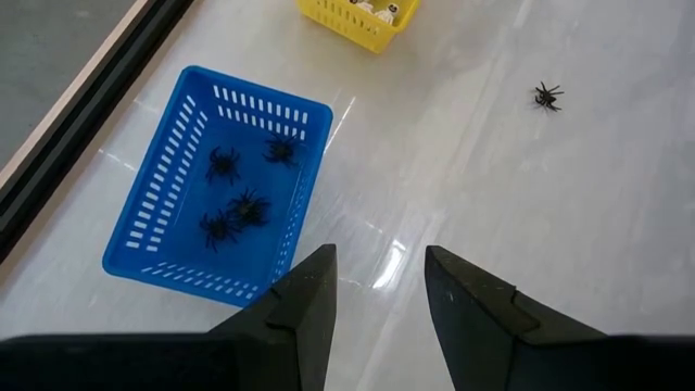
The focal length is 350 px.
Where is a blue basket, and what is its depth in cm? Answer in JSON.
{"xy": [164, 163], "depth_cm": 25.2}
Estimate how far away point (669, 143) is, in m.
0.37
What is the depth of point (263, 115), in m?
0.28
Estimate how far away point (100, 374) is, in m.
0.04
